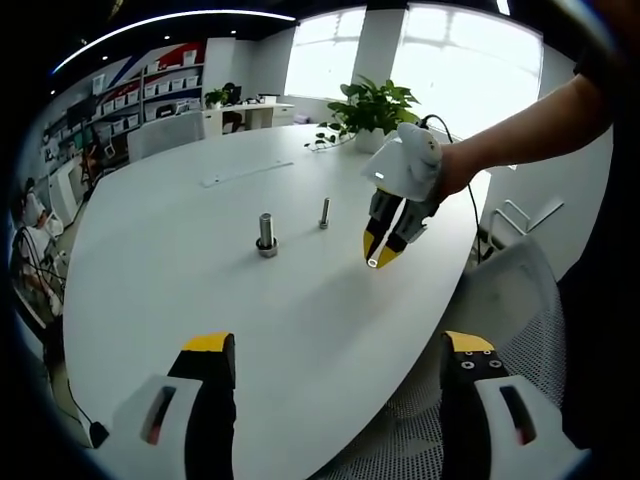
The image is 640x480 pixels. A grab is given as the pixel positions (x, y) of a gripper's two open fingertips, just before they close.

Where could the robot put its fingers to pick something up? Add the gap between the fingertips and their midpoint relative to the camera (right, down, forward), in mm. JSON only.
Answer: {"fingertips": [[252, 226], [281, 243]], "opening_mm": 62, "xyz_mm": [-98, -16, 300]}

